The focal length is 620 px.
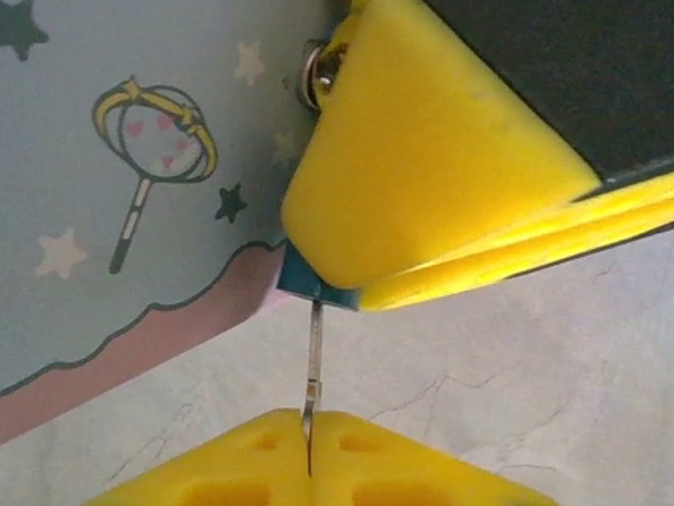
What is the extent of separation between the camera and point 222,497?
0.07m

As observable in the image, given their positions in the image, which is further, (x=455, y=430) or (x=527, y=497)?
(x=455, y=430)

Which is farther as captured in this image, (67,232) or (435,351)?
(435,351)

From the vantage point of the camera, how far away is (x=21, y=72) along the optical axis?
58 millimetres

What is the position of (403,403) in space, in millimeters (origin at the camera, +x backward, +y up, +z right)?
(-224, -53, 23)

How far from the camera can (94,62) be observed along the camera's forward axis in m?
0.06

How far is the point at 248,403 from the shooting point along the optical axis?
0.19 meters

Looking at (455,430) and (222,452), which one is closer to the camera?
(222,452)

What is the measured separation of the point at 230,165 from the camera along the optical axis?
0.09 metres

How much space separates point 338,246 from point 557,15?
0.120ft

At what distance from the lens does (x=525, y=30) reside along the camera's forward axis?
6.5cm

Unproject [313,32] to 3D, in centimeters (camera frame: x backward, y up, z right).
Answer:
(-9.3, 3.4, -0.4)

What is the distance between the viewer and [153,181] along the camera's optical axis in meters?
0.08

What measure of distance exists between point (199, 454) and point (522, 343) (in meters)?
0.23

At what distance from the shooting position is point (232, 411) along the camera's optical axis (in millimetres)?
185

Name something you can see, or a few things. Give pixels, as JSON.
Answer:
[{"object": "key", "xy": [313, 359]}]

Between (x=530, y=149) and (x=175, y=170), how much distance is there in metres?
0.04

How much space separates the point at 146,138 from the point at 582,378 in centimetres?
27.0
